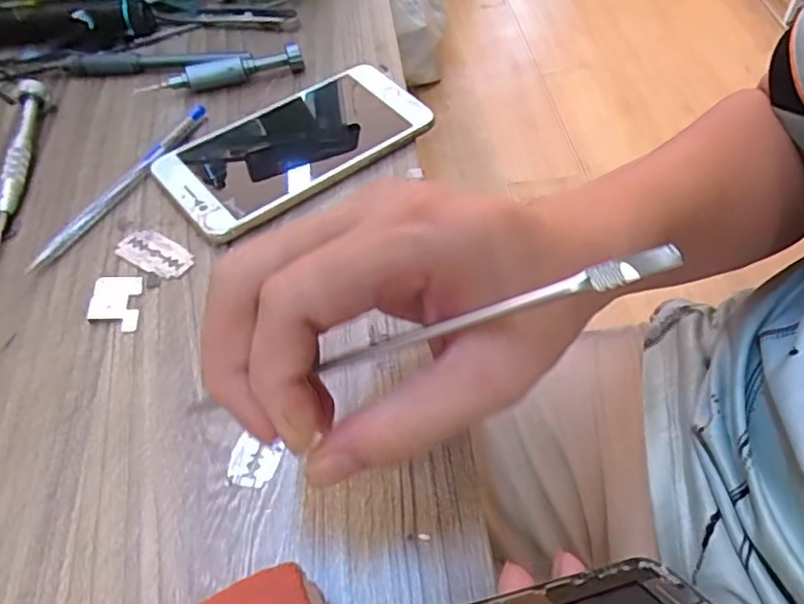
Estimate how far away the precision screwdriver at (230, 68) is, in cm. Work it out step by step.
Edges: (134, 92), (302, 55)
True span across the view ≈ 11.3 cm
Span in the image = √((302 − 134)² + (92 − 55)²) = 172 px
Focal length ≈ 630 px
Depth = focal length × true span ÷ span in the image = 630 × 11.3 ÷ 172 = 41.4 cm
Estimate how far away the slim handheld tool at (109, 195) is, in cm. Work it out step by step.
Edges: (31, 271), (206, 109)
True span across the view ≈ 13.5 cm
Span in the image = √((206 − 31)² + (271 − 109)²) = 238 px
Depth = focal length × true span ÷ span in the image = 630 × 13.5 ÷ 238 = 35.7 cm
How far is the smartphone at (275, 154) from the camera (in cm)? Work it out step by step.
Edges: (178, 209), (401, 86)
True span across the view ≈ 15.2 cm
Span in the image = √((401 − 178)² + (209 − 86)²) = 255 px
Depth = focal length × true span ÷ span in the image = 630 × 15.2 ÷ 255 = 37.6 cm
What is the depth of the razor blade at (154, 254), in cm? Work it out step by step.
Edges: (125, 237), (187, 271)
True span across the view ≈ 3.7 cm
Span in the image = √((187 − 125)² + (271 − 237)²) = 71 px
Depth = focal length × true span ÷ span in the image = 630 × 3.7 ÷ 71 = 32.8 cm
